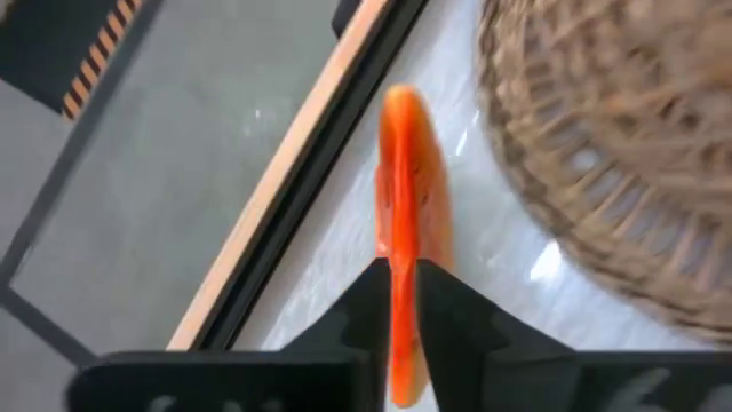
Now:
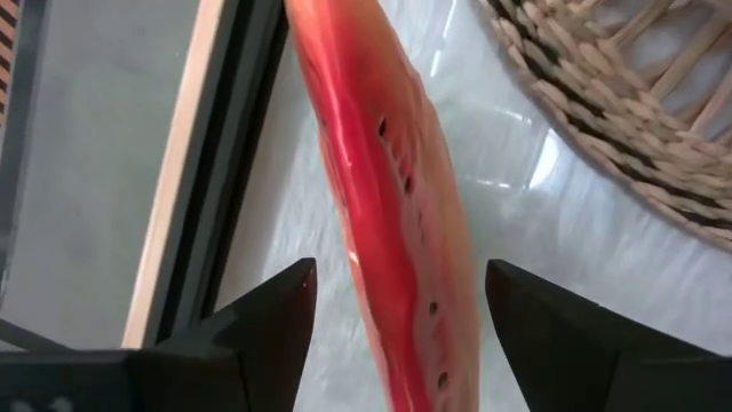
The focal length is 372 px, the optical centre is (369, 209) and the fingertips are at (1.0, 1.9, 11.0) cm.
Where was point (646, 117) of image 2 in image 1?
[594, 228]
